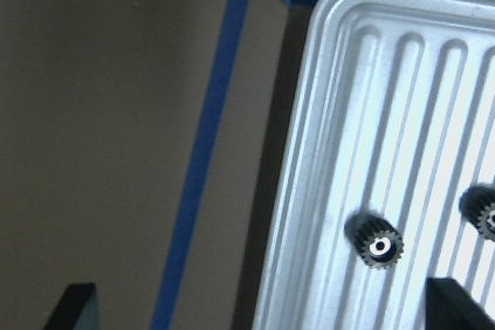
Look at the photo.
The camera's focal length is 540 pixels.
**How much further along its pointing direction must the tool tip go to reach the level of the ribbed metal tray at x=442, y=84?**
The fingertips would draw level with the ribbed metal tray at x=442, y=84 after a forward move of 0.097 m.

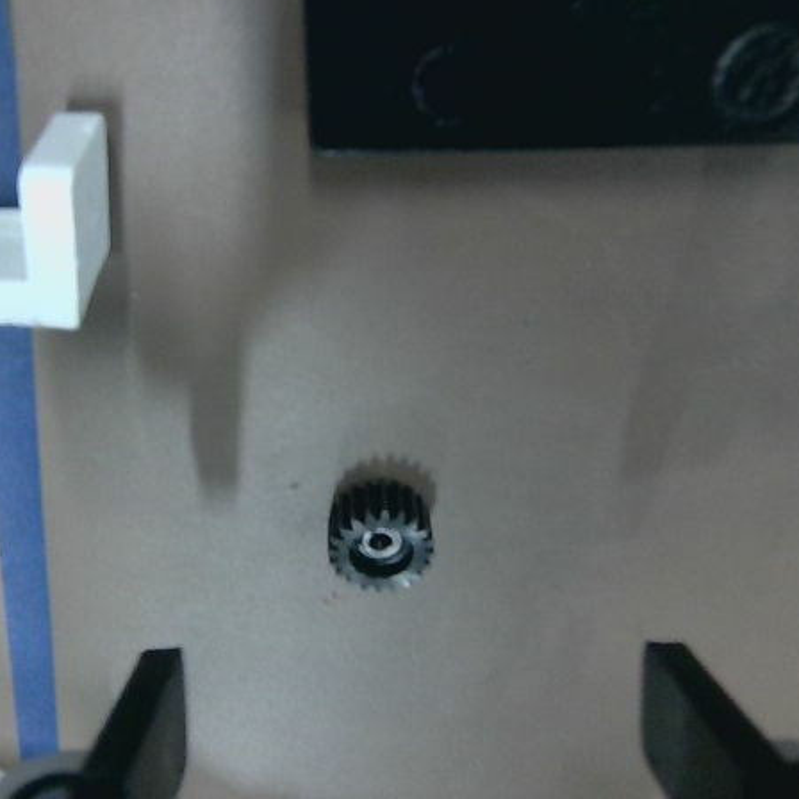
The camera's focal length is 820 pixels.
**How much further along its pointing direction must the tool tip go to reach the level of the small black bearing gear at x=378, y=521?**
The fingertips would draw level with the small black bearing gear at x=378, y=521 after a forward move of 0.026 m.

